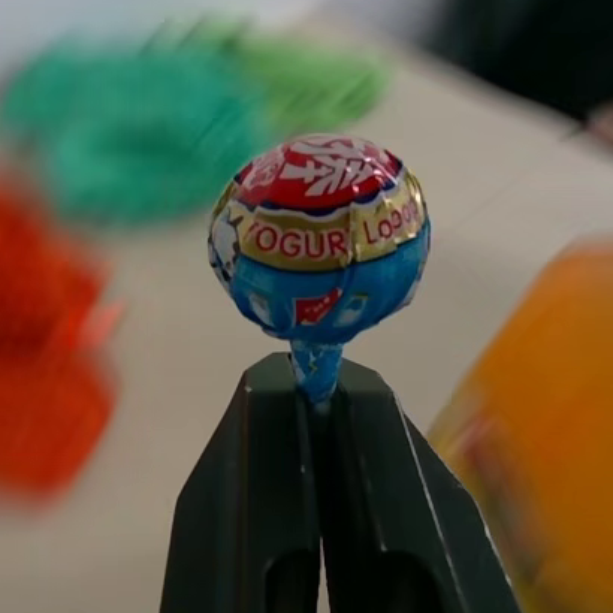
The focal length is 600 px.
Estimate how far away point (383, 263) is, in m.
0.071
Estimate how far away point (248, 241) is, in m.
0.073
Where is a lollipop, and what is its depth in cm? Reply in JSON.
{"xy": [317, 242], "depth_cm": 7.0}
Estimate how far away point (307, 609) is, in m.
0.062
